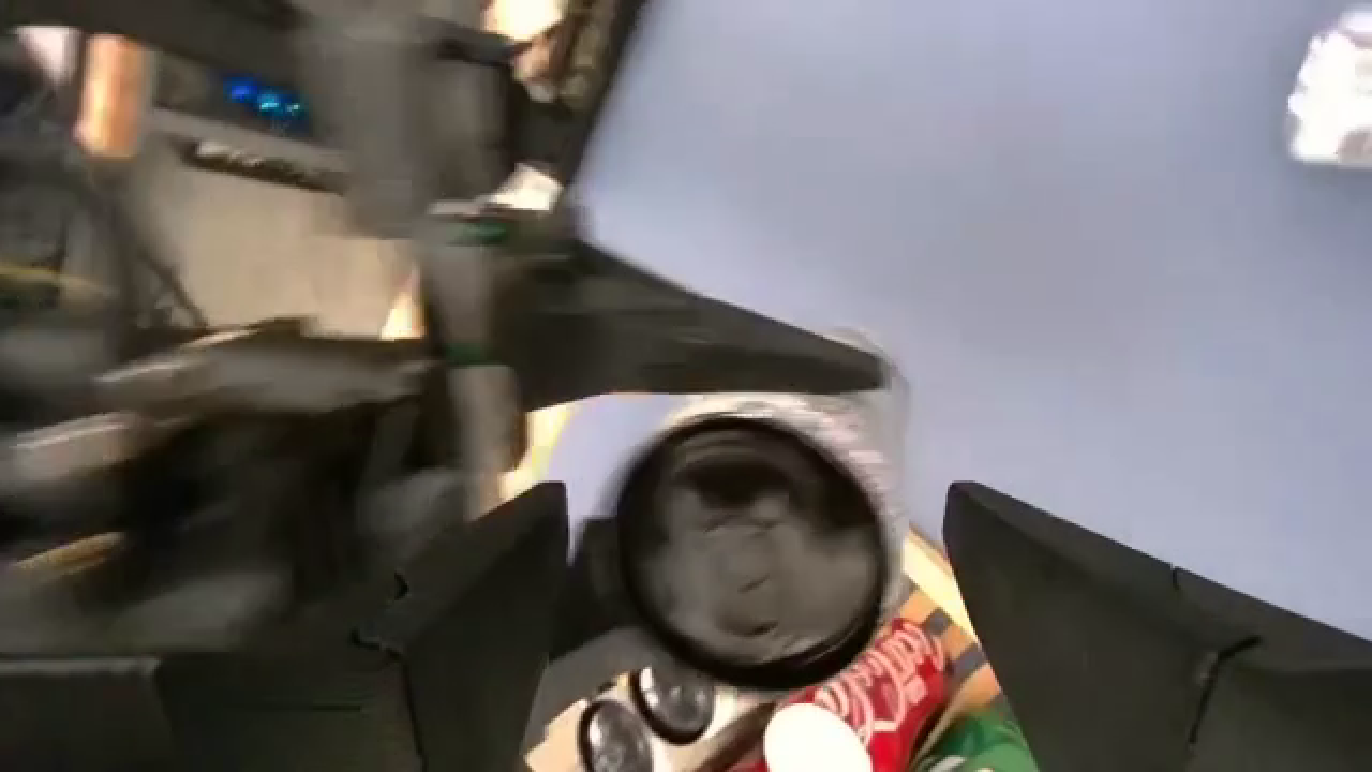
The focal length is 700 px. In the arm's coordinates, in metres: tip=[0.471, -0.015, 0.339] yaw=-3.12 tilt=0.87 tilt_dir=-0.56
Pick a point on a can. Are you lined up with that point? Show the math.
Can: pixel (845, 728)
Where the gripper would land if it went straight down: (808, 508)
Gap right in the picture ≈ -0.108 m (measured parallel to the ground, though from here the point appears right of the landing spot)
Gap up in the picture ≈ -0.115 m
Picture right, in the arm's axes = (cos(yaw), sin(yaw)) = (cos(-3.12), sin(-3.12)) = (-1.000, -0.022)
Picture up, in the arm's axes = (-sin(yaw), cos(yaw)) = (0.022, -1.000)
Move = gap right × picture right + gap up × picture up = -0.108 × (-1.000, -0.022) + (-0.115) × (0.022, -1.000) = (0.105, 0.117) m
Goal = tip + move = (0.471, -0.015) + (0.105, 0.117) = (0.576, 0.102) m
Distance to move = √(0.105² + 0.117²) = 0.157 m
Lined up (within 0.02 m)? 0.157 ≥ 0.02, so no
